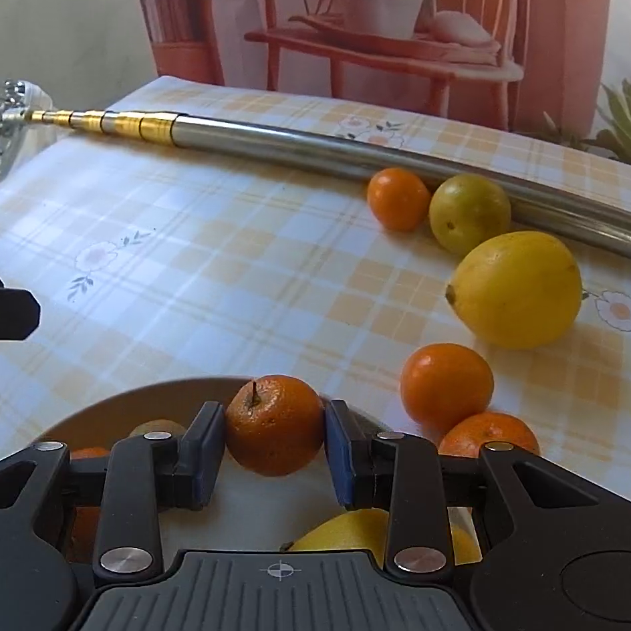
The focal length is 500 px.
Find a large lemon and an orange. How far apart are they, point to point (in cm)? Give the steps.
Large lemon: at (515, 289), depth ≈ 19.7 cm
Orange: at (399, 198), depth ≈ 28.3 cm
Offset across the image ≈ 6.2 cm
Depth offset = 28.3 - 19.7 = 8.6 cm
Straight-line distance = sqrt(offset across the image^2 + depth offset^2) = sqrt(6.2^2 + 8.6^2) = 10.6 cm
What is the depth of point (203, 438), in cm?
11.1
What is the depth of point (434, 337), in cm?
23.7
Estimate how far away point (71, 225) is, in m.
0.350
